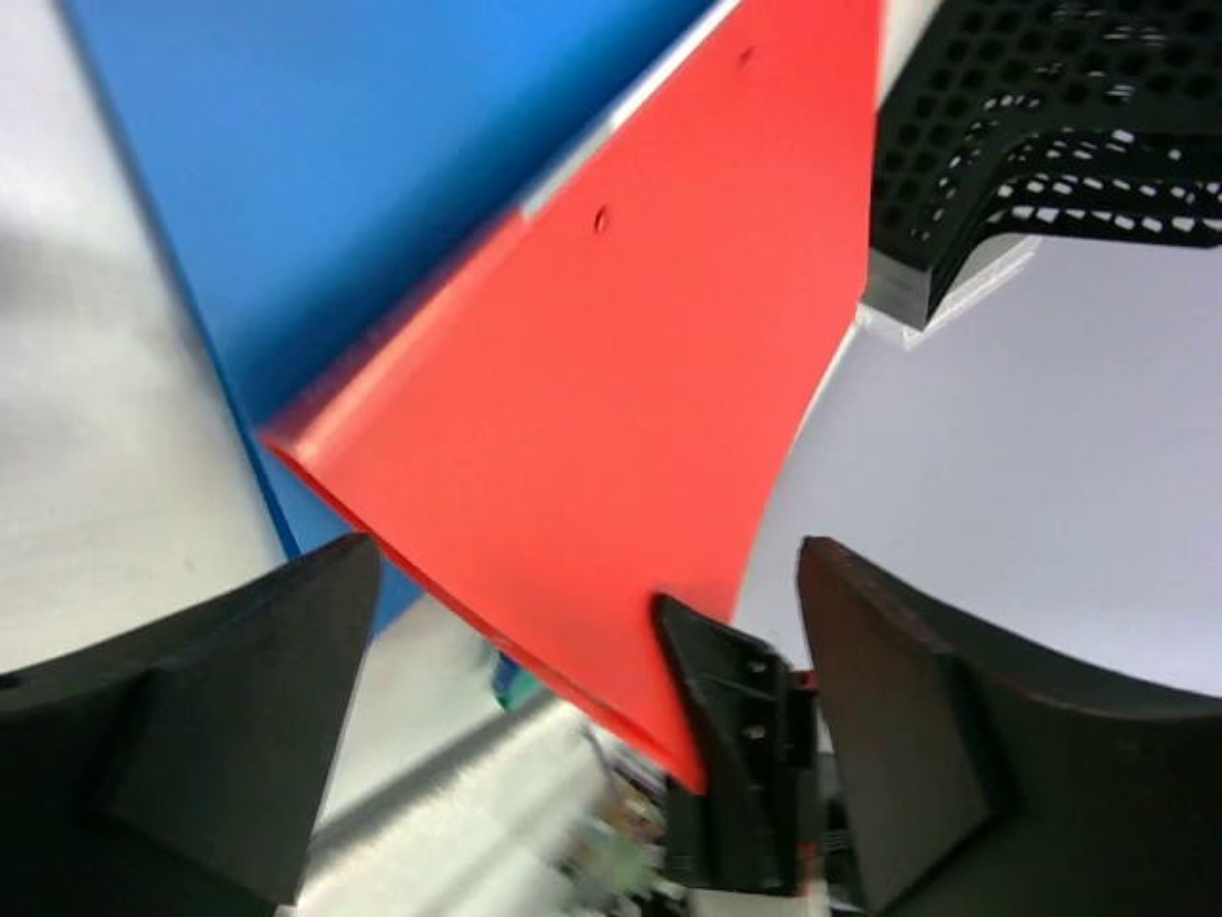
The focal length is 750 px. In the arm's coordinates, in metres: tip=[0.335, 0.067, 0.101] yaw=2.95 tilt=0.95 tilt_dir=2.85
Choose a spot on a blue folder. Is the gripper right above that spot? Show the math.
Blue folder: at (316, 144)
Spot straight below the gripper: (264, 341)
Gap right in the image ≈ 0.033 m
Gap up in the image ≈ 0.037 m
Image right, in the arm's axes = (cos(yaw), sin(yaw)) = (cos(2.95), sin(2.95)) = (-0.982, 0.190)
Image up, in the arm's axes = (-sin(yaw), cos(yaw)) = (-0.190, -0.982)
Move = gap right × image right + gap up × image up = 0.033 × (-0.982, 0.190) + 0.037 × (-0.190, -0.982) = (-0.039, -0.030) m
Target = tip + move = (0.335, 0.067) + (-0.039, -0.030) = (0.296, 0.037) m
Length of the move = √((-0.039)² + (-0.030)²) = 0.049 m
Lined up (within 0.02 m)? 0.049 ≥ 0.02, so no
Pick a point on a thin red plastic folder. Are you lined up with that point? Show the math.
Thin red plastic folder: at (562, 438)
Spot straight below the gripper: (264, 341)
Gap right in the image ≈ 0.056 m
Gap up in the image ≈ -0.068 m
Image right, in the arm's axes = (cos(yaw), sin(yaw)) = (cos(2.95), sin(2.95)) = (-0.982, 0.190)
Image up, in the arm's axes = (-sin(yaw), cos(yaw)) = (-0.190, -0.982)
Move = gap right × image right + gap up × image up = 0.056 × (-0.982, 0.190) + (-0.068) × (-0.190, -0.982) = (-0.042, 0.077) m
Target = tip + move = (0.335, 0.067) + (-0.042, 0.077) = (0.293, 0.144) m
Length of the move = √((-0.042)² + 0.077²) = 0.088 m
Lined up (within 0.02 m)? 0.088 ≥ 0.02, so no
